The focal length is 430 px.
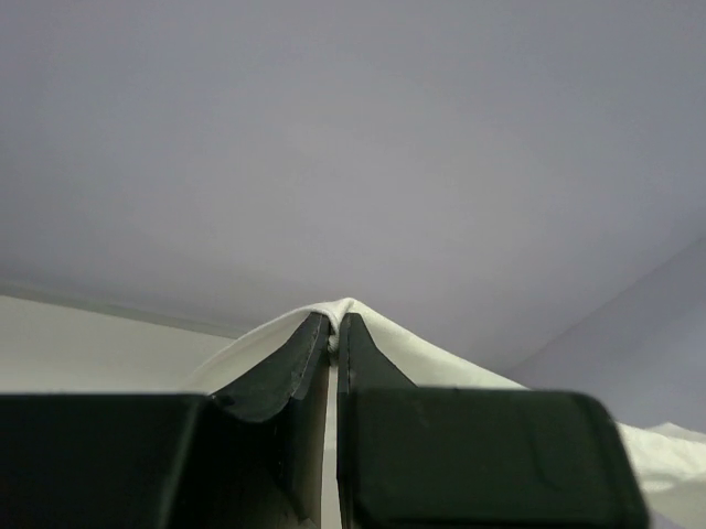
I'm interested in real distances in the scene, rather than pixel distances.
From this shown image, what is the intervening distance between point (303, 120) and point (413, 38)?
0.16m

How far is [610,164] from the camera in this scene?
67.6cm

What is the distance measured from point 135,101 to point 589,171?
659 millimetres

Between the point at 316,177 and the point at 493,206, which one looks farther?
the point at 493,206

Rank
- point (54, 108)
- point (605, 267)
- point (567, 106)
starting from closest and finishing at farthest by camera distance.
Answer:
point (54, 108), point (567, 106), point (605, 267)

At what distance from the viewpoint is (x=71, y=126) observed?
1.657ft

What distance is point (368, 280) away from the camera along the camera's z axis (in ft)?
2.62

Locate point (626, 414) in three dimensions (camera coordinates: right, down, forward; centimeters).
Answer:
(2.1, 1.1, 3.3)

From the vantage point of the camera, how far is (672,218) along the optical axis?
0.79 meters

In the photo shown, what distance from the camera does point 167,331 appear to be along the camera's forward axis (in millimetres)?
784

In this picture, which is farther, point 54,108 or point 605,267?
point 605,267

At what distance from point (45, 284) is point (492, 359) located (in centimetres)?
97.1

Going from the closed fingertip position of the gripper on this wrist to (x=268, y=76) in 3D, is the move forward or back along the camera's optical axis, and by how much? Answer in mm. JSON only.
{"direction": "forward", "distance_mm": 352}

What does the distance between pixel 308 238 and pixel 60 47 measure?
391mm

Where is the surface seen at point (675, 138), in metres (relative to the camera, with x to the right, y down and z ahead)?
(0.503, -0.205, 0.654)

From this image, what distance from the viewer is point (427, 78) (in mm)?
531

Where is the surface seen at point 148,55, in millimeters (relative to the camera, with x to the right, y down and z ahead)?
(-216, -234, 461)

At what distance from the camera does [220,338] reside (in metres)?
0.83

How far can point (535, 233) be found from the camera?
771mm

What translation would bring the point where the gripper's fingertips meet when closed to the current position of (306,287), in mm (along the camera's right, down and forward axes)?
(-71, 11, 637)

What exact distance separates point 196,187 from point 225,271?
17.5 cm

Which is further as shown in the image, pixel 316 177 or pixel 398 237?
pixel 398 237

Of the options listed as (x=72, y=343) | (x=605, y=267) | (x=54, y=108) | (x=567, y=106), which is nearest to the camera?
(x=54, y=108)

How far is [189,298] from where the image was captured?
0.76 m

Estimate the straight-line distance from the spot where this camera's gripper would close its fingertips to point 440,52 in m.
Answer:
0.47

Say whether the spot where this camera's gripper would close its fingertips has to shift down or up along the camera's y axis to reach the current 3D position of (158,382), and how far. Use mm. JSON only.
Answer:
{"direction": "down", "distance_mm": 168}

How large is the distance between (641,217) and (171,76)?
79.6cm
